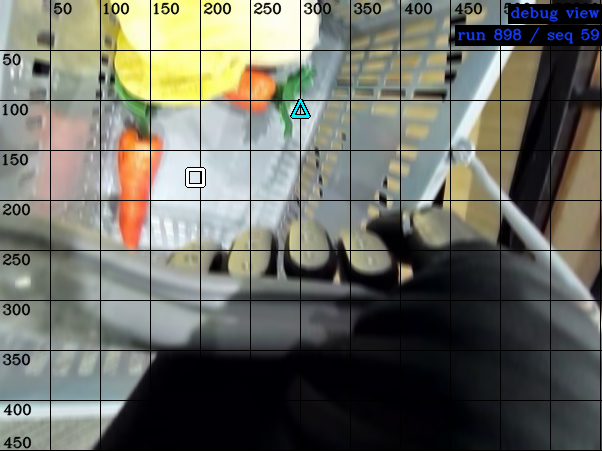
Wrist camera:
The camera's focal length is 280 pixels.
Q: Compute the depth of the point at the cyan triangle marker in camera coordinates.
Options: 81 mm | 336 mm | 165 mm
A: 336 mm
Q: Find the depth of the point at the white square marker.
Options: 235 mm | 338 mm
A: 338 mm
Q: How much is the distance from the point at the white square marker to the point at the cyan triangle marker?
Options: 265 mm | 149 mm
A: 149 mm
